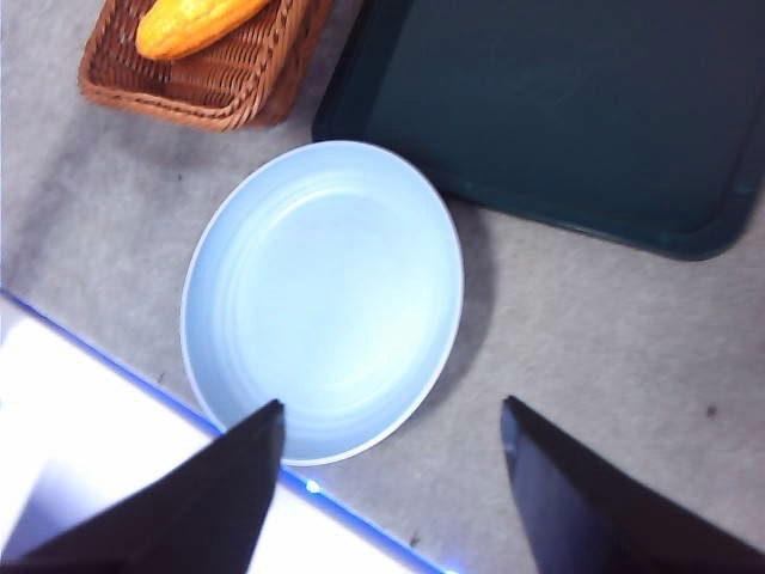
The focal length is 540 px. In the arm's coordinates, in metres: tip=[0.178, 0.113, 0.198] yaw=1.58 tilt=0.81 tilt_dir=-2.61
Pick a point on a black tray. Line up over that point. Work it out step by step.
Black tray: at (604, 118)
Where the gripper would land: (552, 440)
Gap right in the image ~ 0.043 m
Gap up in the image ~ 0.167 m
Image right, in the arm's axes = (cos(yaw), sin(yaw)) = (cos(1.58), sin(1.58)) = (-0.009, 1.000)
Image up, in the arm's axes = (-sin(yaw), cos(yaw)) = (-1.000, -0.009)
Move = gap right * image right + gap up * image up = 0.043 * (-0.009, 1.000) + 0.167 * (-1.000, -0.009) = (-0.167, 0.041) m
New position = tip + move = (0.178, 0.113) + (-0.167, 0.041) = (0.011, 0.154) m
Distance to move = sqrt((-0.167)**2 + 0.041**2) = 0.172 m
Lined up before moving (within 0.02 m)? 0.172 >= 0.02, so no
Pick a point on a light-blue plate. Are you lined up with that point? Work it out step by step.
Light-blue plate: at (323, 304)
Where the gripper would land: (552, 440)
Gap right in the image ~ -0.136 m
Gap up in the image ~ 0.084 m
Image right, in the arm's axes = (cos(yaw), sin(yaw)) = (cos(1.58), sin(1.58)) = (-0.009, 1.000)
Image up, in the arm's axes = (-sin(yaw), cos(yaw)) = (-1.000, -0.009)
Move = gap right * image right + gap up * image up = -0.136 * (-0.009, 1.000) + 0.084 * (-1.000, -0.009) = (-0.083, -0.137) m
New position = tip + move = (0.178, 0.113) + (-0.083, -0.137) = (0.095, -0.024) m
Distance to move = sqrt((-0.083)**2 + (-0.137)**2) = 0.160 m
Lined up (within 0.02 m)? 0.160 >= 0.02, so no
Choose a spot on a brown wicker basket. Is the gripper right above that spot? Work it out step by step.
Brown wicker basket: at (206, 95)
Where the gripper would land: (552, 440)
Gap right in the image ~ -0.235 m
Gap up in the image ~ 0.256 m
Image right, in the arm's axes = (cos(yaw), sin(yaw)) = (cos(1.58), sin(1.58)) = (-0.009, 1.000)
Image up, in the arm's axes = (-sin(yaw), cos(yaw)) = (-1.000, -0.009)
Move = gap right * image right + gap up * image up = -0.235 * (-0.009, 1.000) + 0.256 * (-1.000, -0.009) = (-0.254, -0.237) m
New position = tip + move = (0.178, 0.113) + (-0.254, -0.237) = (-0.076, -0.124) m
Distance to move = sqrt((-0.254)**2 + (-0.237)**2) = 0.347 m
Lined up (within 0.02 m)? 0.347 >= 0.02, so no
